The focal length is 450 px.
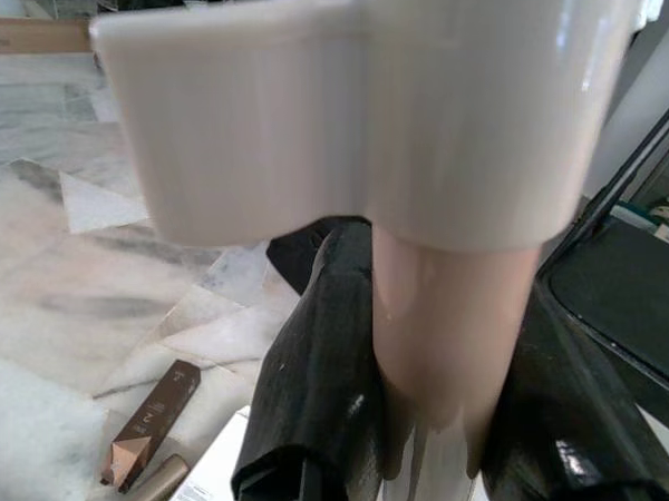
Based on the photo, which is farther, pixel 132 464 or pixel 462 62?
pixel 132 464

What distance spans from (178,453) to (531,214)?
2.417 feet

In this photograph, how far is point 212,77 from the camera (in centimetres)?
5.6

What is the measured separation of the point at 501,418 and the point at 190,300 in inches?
35.11

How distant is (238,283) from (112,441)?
373 mm

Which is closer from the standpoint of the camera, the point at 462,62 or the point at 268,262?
the point at 462,62

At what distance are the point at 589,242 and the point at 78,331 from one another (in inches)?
33.39

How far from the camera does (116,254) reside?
3.089ft

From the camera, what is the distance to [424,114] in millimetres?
54

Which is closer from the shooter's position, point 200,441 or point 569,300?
point 569,300

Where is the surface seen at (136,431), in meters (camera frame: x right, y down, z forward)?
(-0.279, 0.256, 0.645)

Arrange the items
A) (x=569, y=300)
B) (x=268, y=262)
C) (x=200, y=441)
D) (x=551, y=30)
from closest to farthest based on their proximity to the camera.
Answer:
(x=551, y=30) → (x=569, y=300) → (x=200, y=441) → (x=268, y=262)

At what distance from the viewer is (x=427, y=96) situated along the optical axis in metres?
0.053

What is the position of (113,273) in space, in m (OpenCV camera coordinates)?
(-0.440, 0.045, 0.903)

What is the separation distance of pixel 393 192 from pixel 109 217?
1088mm

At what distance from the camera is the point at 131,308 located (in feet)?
2.797

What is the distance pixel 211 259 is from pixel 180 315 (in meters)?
0.163

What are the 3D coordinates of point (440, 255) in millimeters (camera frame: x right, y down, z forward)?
(15, 1, 63)

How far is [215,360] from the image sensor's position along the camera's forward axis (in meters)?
0.809

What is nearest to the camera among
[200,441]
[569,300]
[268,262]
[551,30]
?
[551,30]

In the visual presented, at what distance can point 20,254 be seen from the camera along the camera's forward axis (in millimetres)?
891

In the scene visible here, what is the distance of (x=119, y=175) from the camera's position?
3.752 ft

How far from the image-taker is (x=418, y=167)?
5.8 cm
